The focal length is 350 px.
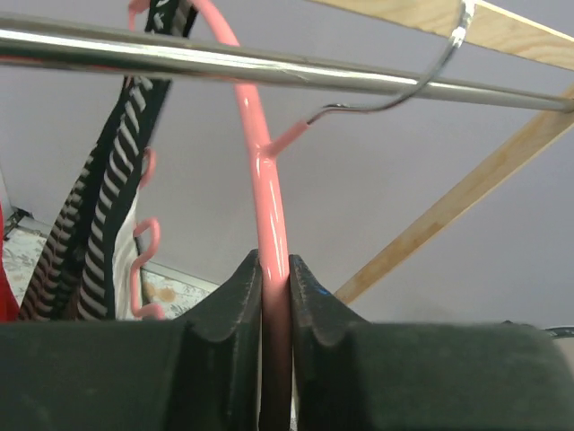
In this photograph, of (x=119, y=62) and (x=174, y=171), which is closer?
(x=119, y=62)

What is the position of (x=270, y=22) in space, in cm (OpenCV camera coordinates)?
(-1.0, -20.8, 37.1)

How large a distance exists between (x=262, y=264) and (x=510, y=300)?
0.676 m

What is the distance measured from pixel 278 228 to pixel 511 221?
51.4 cm

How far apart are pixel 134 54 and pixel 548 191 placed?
553 mm

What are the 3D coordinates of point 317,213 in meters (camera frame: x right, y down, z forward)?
(0.057, -0.009, 0.547)

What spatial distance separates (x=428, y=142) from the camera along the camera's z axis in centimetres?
44.1

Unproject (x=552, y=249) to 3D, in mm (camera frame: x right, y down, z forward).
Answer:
(418, 47, 534)

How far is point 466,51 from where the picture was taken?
1.218 ft

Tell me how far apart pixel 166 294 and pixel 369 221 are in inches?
15.05

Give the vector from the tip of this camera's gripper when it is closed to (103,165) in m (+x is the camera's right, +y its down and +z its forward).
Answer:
(-0.076, -0.041, 0.003)

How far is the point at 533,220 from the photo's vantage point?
0.502 meters

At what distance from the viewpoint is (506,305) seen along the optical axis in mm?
641

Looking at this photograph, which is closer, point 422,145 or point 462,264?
point 422,145

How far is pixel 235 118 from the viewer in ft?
1.482

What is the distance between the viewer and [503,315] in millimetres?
660

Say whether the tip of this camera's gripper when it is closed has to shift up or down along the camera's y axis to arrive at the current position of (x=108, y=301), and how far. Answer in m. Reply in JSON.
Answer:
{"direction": "down", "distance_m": 0.020}

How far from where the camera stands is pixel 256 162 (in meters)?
0.130

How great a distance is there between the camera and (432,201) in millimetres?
503

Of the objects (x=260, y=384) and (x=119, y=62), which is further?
(x=260, y=384)

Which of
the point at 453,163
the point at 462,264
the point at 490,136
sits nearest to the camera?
the point at 490,136

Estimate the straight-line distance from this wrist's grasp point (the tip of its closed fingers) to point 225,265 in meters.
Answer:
0.529

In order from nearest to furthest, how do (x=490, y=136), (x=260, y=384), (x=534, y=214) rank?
(x=260, y=384)
(x=490, y=136)
(x=534, y=214)

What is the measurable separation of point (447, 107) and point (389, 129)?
0.069 metres

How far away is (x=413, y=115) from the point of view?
0.421m

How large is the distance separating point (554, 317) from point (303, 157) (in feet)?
1.871

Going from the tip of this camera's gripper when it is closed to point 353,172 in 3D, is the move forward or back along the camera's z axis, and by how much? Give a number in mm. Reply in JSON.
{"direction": "forward", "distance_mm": 337}
